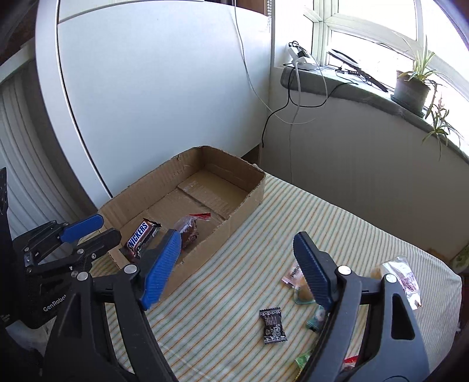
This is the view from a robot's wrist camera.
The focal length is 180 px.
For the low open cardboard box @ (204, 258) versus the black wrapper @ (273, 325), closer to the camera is the black wrapper.
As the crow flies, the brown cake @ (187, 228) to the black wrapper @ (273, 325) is 0.176 meters.
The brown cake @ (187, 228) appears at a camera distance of 0.246 meters.
